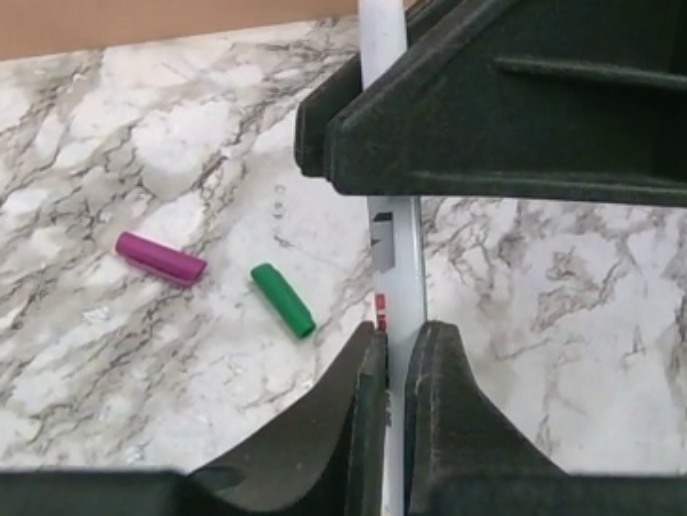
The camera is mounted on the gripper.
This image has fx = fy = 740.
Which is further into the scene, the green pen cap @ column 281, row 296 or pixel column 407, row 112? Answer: The green pen cap @ column 281, row 296.
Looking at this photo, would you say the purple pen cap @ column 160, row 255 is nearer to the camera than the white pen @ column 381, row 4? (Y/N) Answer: N.
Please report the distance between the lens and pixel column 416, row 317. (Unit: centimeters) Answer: Roughly 13.6 cm.
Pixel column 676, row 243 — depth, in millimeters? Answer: It's about 479 mm away.
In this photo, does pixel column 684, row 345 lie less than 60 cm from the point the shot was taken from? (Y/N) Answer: Y.
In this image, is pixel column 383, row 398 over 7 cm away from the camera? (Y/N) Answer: Y.
